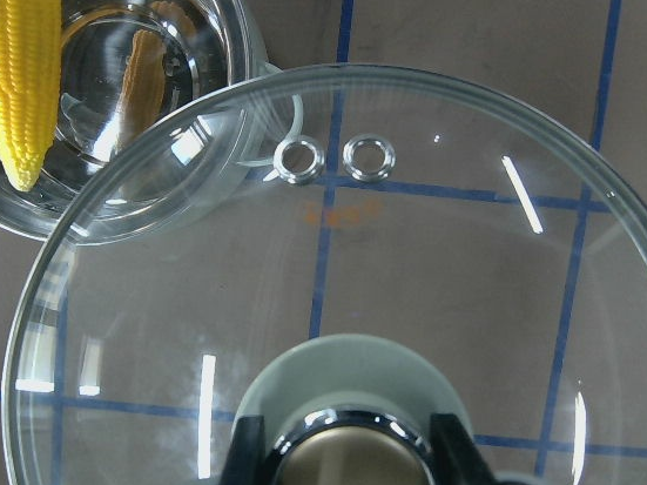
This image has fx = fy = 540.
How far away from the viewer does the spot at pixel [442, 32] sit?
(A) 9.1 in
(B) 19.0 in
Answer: B
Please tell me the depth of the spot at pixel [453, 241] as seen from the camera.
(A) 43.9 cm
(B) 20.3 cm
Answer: A
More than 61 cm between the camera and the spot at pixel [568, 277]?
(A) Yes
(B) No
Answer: B
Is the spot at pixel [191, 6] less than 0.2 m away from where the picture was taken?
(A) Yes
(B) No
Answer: B
